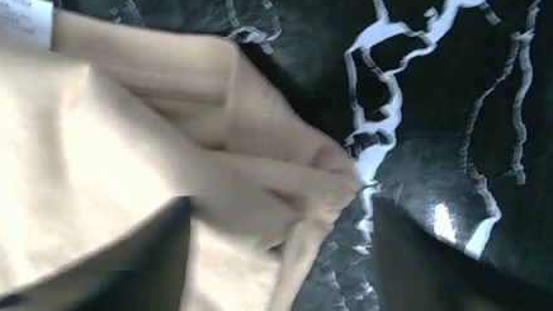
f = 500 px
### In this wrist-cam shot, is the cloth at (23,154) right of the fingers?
No.

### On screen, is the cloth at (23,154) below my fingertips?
No.

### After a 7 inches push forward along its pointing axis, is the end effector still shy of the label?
No.

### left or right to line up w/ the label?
It's left for the label.

